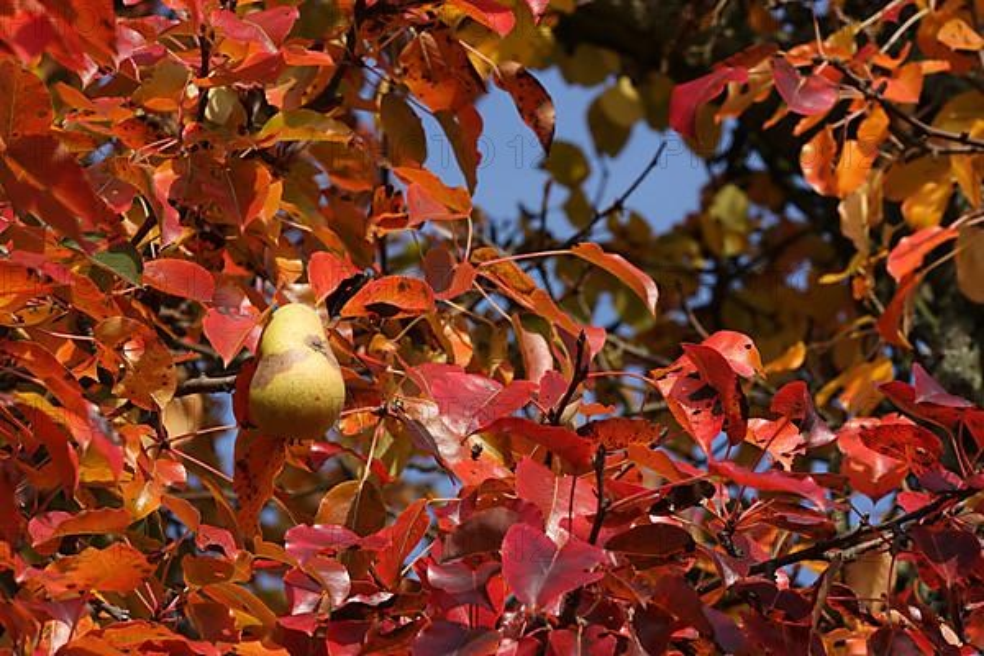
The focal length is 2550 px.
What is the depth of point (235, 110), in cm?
191.0
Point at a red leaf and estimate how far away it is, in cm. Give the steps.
Location: (469, 396)
Opposite edges: (410, 376), (523, 405)
Apparent span = sqrt((523 - 410)^2 + (405 - 376)^2) = 117 px
Real span: about 7.2 cm
Distance from the camera = focal length * real span / apparent span = 2550 * 7.2 / 117 = 156.9 cm
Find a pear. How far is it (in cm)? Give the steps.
Location: (296, 376)
Opposite edges: (296, 304), (296, 437)
Apparent span = 437 - 304 = 133 px
Real span: about 8.1 cm
Distance from the camera = focal length * real span / apparent span = 2550 * 8.1 / 133 = 155.3 cm
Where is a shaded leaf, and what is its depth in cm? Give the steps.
Location: (256, 474)
Opposite edges: (246, 533), (263, 435)
Apparent span = sqrt((263 - 246)^2 + (533 - 435)^2) = 99 px
Real span: about 6.6 cm
Distance from the camera = focal length * real span / apparent span = 2550 * 6.6 / 99 = 170.0 cm
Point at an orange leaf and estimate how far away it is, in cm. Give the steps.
Location: (97, 571)
Opposite edges: (40, 581), (151, 564)
Apparent span = sqrt((151 - 40)^2 + (581 - 564)^2) = 112 px
Real span: about 6.4 cm
Distance from the camera = focal length * real span / apparent span = 2550 * 6.4 / 112 = 145.7 cm
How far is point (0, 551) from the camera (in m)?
1.453
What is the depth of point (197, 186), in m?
1.715
